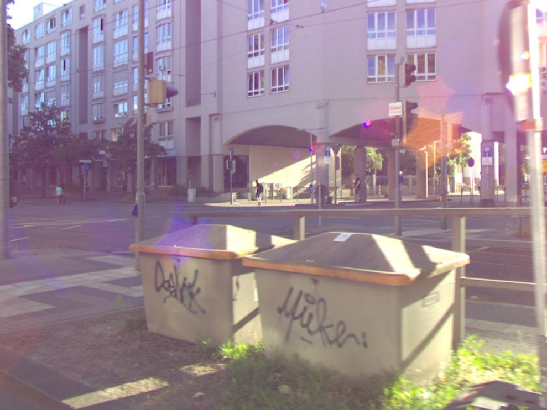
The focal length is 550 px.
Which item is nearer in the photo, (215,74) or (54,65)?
(215,74)

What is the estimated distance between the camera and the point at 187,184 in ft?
146

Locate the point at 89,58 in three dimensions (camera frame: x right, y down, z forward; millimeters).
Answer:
(-18815, -14500, 54476)

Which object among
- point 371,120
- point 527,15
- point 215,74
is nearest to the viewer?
point 527,15

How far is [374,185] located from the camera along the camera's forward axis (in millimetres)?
56791

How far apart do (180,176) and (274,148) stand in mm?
8077

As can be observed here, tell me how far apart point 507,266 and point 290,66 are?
29125 millimetres

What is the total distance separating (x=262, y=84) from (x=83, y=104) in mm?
25444

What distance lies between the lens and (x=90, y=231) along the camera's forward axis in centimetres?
1668

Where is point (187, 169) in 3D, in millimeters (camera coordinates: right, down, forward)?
(-7070, -2815, 44368)

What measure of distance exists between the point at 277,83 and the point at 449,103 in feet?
37.1

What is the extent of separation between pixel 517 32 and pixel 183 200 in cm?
4062

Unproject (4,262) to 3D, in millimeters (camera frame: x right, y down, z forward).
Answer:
(-4682, 963, 9422)

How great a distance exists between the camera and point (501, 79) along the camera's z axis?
32.8 m

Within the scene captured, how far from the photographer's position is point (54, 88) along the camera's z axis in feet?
197

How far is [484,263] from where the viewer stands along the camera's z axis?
9.86 m

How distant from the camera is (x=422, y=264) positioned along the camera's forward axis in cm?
970

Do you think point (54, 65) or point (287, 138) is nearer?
point (287, 138)

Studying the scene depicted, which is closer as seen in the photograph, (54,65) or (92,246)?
(92,246)

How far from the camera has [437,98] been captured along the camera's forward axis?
33.9 meters

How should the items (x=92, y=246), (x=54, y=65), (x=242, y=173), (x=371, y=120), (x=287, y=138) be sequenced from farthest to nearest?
1. (x=54, y=65)
2. (x=242, y=173)
3. (x=287, y=138)
4. (x=371, y=120)
5. (x=92, y=246)

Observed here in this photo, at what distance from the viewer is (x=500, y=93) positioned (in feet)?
108

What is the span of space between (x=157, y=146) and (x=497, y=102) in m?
26.9
